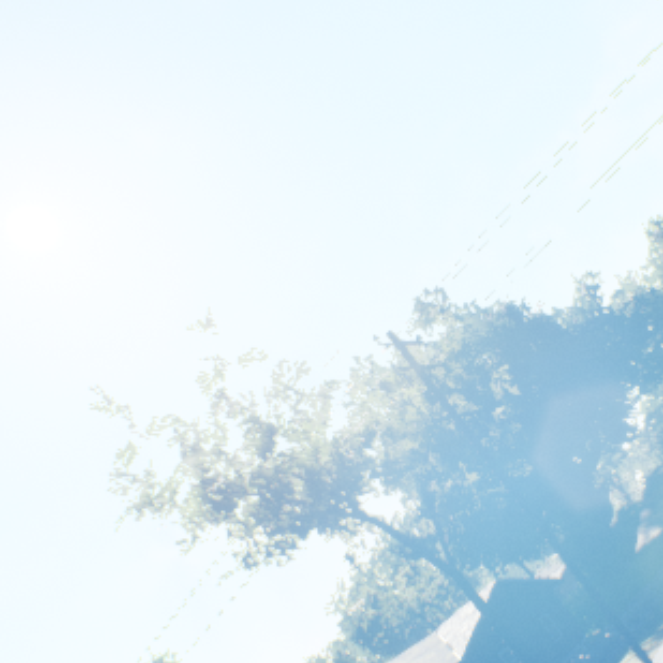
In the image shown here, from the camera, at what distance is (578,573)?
49.0 feet

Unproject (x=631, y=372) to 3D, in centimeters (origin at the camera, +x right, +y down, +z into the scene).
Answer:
(2704, 364, 5749)

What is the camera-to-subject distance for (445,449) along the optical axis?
52.8 meters

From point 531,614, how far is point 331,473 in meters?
18.2

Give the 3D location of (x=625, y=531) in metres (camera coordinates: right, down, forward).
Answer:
(23.36, 15.88, 49.86)

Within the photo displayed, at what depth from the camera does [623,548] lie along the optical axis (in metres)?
50.0

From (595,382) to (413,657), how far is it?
32685 mm

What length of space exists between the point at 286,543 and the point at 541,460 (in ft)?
87.5

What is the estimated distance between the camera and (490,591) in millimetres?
35343

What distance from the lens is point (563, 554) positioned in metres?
15.2

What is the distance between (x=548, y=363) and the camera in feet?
175

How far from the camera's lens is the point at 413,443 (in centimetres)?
3072

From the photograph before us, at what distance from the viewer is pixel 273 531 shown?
2525cm

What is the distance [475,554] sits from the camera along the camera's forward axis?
2205 inches

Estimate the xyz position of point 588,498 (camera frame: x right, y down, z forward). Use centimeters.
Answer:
(1962, 1276, 4848)

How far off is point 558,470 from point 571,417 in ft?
25.4
